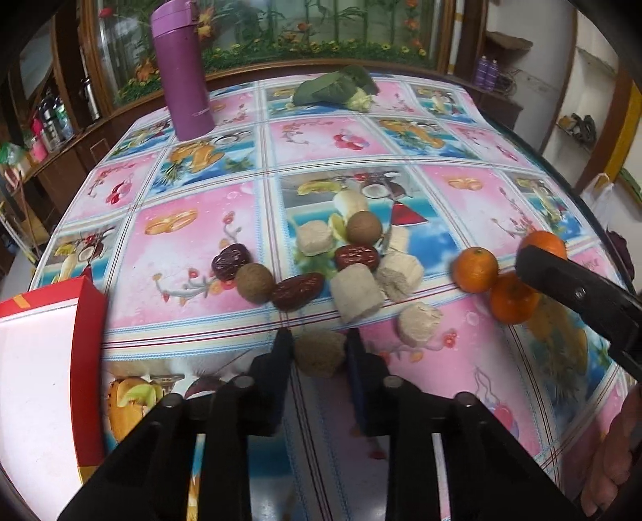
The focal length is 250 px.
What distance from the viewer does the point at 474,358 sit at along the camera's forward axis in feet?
0.390

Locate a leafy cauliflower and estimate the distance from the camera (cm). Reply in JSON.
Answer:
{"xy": [337, 88], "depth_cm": 30.2}

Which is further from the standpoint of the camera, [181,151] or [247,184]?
[181,151]

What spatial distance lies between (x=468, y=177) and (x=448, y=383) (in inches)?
8.73

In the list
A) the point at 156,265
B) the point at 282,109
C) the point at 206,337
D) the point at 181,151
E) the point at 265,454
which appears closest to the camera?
the point at 265,454

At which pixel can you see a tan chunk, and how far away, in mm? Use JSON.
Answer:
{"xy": [320, 355], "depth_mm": 109}

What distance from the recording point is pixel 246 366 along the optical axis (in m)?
0.120

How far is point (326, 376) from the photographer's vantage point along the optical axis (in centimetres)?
11.2

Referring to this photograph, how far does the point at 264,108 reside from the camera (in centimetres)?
33.8

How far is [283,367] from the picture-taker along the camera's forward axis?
0.090 m

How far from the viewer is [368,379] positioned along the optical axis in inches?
3.25

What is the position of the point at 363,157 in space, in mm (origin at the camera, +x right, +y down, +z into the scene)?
(46, -117, 233)

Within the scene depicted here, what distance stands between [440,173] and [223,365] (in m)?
0.259

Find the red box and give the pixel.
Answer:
[86, 321]

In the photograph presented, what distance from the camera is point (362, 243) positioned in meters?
0.147

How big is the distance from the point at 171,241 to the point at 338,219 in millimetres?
132

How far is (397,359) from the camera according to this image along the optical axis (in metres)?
0.122

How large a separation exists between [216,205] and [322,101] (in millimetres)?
274

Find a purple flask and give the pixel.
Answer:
[183,68]

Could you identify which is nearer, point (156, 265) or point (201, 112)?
point (156, 265)

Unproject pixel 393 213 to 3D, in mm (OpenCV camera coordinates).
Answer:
(59, -46, 185)
